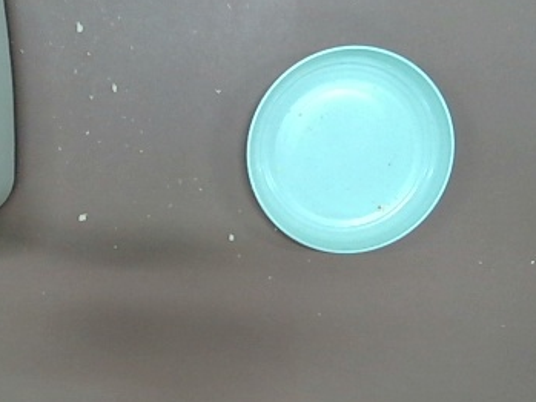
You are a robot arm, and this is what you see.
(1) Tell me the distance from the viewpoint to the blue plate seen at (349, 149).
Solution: 58.0 centimetres.
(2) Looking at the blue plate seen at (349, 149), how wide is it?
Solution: 19.7 centimetres.
